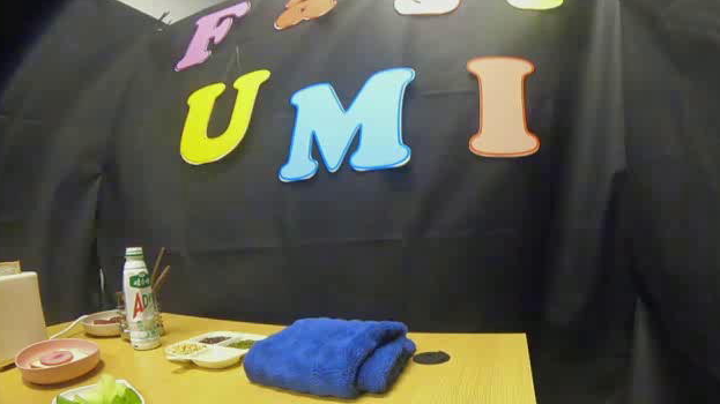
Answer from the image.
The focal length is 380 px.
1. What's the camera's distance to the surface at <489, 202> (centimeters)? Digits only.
67.0
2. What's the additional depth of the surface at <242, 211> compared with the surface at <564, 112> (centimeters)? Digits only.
19.4
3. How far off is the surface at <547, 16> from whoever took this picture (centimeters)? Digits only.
73.4
